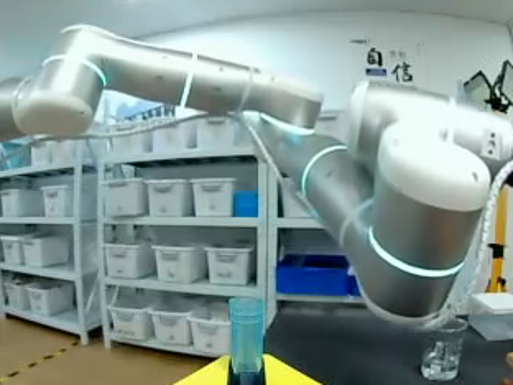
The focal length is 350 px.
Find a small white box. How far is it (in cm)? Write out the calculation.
Position in the image: (170, 198)
Opposite edges: (148, 198), (193, 198)
Size in the image = 193 - 148 = 45 px
Real size ≈ 29.5 cm
Distance from the camera = focal length × real size / size in the image = 350 × 29.5 / 45 = 229.4 cm
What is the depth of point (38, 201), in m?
2.74
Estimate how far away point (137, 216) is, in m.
2.19
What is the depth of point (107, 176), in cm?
260.9
